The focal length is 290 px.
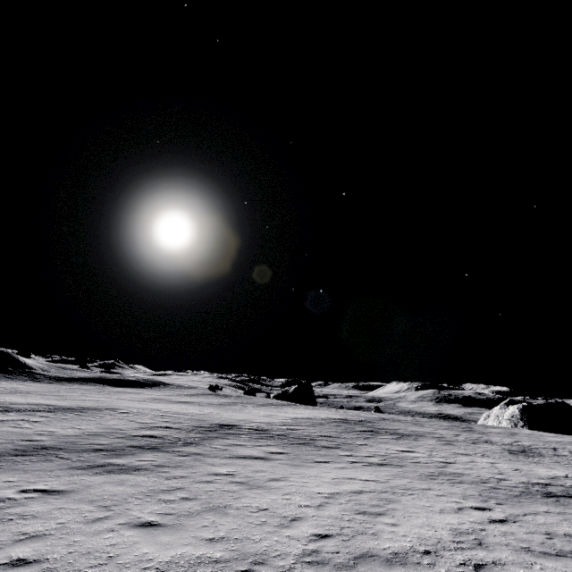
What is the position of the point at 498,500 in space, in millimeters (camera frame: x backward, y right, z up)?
(-10492, 7787, -7886)

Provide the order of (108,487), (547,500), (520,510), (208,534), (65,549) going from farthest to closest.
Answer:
(547,500)
(520,510)
(108,487)
(208,534)
(65,549)

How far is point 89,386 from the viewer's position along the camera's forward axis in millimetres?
56875

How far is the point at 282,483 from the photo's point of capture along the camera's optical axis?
10711 millimetres

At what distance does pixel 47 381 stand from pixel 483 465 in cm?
7175

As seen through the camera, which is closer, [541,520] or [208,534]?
[208,534]

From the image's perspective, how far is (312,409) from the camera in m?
48.4

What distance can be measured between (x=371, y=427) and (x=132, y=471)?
89.0ft

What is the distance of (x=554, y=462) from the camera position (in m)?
20.4

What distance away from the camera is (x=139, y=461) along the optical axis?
39.9ft

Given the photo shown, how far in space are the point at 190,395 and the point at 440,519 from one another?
55800 mm

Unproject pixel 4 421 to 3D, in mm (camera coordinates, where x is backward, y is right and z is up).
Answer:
(-17984, -17731, -8514)

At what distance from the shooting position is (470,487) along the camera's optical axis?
12031 mm

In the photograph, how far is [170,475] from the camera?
34.7 ft

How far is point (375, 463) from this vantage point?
1532 centimetres

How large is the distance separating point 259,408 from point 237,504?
35818 mm

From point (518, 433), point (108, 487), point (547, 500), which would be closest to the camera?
point (108, 487)

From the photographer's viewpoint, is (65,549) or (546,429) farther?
(546,429)

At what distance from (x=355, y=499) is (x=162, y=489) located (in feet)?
20.7

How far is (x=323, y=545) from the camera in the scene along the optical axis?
6355mm

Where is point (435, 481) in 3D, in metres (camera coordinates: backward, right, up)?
(-12.62, 6.60, -8.62)

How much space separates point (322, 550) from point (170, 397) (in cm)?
4920

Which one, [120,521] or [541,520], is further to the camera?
[541,520]
